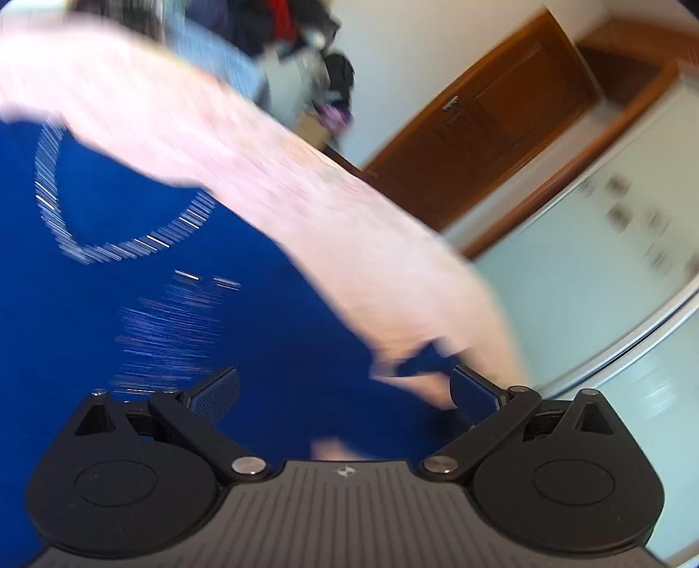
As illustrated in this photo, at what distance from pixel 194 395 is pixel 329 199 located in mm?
420

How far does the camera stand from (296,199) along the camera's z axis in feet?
1.355

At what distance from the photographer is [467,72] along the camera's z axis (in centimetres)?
172.4

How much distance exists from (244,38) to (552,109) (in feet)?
7.044

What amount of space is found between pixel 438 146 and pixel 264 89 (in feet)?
5.563

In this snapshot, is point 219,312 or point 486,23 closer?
point 219,312

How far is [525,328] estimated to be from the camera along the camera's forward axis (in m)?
1.061

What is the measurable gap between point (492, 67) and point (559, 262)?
153.2 centimetres

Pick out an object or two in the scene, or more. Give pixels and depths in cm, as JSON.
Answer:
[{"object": "brown wooden door", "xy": [489, 131], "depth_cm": 197.7}, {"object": "pale pink sheet", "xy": [306, 184], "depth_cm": 46.0}, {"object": "blue garment", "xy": [184, 306], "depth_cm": 21.4}]

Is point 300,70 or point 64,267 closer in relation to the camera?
point 64,267

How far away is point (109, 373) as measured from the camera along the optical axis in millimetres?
149

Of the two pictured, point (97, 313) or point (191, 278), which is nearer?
point (97, 313)

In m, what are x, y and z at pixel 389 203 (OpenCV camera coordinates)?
(0.090, -0.172, 0.645)

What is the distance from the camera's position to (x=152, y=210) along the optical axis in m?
0.234

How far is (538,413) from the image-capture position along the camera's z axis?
0.264 ft

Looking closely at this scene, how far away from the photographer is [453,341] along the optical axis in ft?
1.626

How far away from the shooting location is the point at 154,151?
0.271 metres

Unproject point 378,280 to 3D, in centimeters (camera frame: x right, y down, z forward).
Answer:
(4.6, -1.2, 44.1)
